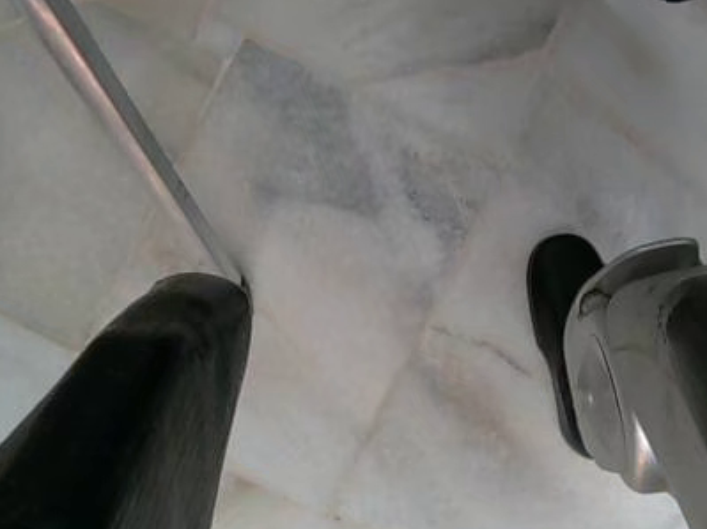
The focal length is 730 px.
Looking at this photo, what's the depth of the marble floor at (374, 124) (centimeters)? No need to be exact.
63 cm
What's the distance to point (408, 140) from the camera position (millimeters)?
625 mm
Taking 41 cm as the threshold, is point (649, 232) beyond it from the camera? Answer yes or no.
yes
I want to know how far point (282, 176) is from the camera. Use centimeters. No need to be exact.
64 cm
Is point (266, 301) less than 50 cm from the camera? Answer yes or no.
no
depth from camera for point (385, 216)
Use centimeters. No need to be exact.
63 cm
